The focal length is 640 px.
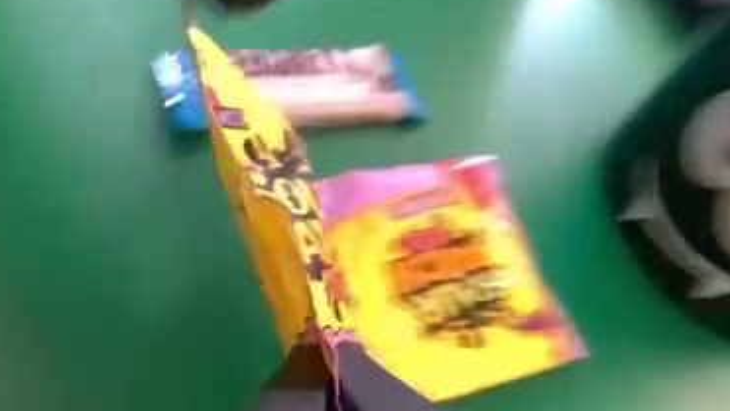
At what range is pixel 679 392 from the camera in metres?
0.222

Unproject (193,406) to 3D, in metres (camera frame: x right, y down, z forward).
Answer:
(-0.043, 0.051, 0.153)

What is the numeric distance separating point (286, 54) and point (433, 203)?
0.234 feet

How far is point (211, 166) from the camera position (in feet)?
0.635

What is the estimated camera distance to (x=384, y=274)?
18.5 cm

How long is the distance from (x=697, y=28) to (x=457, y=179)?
0.657ft

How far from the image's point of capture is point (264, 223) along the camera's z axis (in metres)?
0.107

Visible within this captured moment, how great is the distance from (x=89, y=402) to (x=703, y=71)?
208mm

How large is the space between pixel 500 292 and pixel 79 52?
0.495 ft

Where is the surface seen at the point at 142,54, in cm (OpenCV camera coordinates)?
(-7.3, -5.0, 20.5)

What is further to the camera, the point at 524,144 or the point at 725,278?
the point at 524,144

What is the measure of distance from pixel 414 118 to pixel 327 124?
35mm

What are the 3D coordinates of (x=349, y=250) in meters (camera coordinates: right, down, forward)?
(-0.005, 0.013, 0.185)

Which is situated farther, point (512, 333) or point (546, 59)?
point (546, 59)

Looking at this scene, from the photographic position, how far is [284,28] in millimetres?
239

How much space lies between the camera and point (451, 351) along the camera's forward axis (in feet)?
0.595

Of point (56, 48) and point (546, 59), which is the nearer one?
point (56, 48)

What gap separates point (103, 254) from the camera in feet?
0.538

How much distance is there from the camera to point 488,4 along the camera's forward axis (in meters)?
0.296

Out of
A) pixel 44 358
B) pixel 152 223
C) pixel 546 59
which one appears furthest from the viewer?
pixel 546 59

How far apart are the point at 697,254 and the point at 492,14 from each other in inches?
5.16

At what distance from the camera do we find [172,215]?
0.587 feet

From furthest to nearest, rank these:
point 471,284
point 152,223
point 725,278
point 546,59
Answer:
point 546,59 → point 725,278 → point 471,284 → point 152,223
